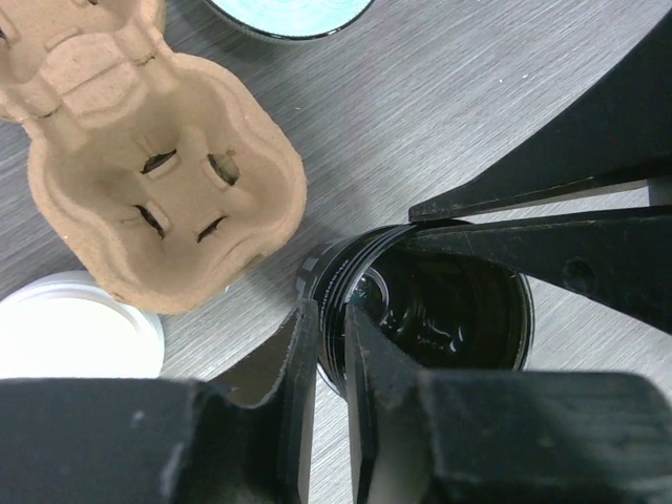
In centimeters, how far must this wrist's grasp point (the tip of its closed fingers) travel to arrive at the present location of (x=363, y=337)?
4.8

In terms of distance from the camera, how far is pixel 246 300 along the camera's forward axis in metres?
0.268

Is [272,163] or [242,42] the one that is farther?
[242,42]

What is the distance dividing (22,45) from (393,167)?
0.702ft

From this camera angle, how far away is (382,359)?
8.8 centimetres

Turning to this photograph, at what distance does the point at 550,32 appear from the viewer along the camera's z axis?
0.308 metres

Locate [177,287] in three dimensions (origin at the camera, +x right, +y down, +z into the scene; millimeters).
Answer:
(-71, 15, 184)

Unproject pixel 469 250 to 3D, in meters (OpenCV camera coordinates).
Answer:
(0.042, -0.001, 0.131)

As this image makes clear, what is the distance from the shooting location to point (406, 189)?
29.0cm

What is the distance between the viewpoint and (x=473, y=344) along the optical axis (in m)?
0.195

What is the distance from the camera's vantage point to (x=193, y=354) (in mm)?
262

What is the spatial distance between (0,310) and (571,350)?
0.398m

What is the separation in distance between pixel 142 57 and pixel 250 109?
5.5 cm

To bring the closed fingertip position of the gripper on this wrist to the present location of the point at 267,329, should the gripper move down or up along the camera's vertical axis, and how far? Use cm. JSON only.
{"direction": "down", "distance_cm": 3.1}

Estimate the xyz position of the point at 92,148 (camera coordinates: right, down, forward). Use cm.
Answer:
(-11.2, -4.9, 18.8)

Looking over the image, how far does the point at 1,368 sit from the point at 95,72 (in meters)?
0.154

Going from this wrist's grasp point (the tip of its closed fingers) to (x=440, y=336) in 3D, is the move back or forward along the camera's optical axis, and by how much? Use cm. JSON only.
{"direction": "forward", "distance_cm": 6.1}

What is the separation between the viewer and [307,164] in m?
0.269

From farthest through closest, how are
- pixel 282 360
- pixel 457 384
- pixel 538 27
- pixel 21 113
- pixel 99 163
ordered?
pixel 538 27
pixel 99 163
pixel 21 113
pixel 282 360
pixel 457 384

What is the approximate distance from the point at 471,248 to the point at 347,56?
0.191 meters

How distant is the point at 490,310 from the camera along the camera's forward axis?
190 millimetres

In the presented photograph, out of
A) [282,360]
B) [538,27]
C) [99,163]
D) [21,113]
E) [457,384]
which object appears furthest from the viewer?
[538,27]

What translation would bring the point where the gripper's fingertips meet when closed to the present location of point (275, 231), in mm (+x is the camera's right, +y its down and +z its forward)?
(-25, -29, 44)

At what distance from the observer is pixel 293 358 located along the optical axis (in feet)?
0.292

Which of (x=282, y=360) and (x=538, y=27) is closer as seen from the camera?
(x=282, y=360)

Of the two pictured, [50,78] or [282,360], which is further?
[50,78]

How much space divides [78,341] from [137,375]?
0.035 m
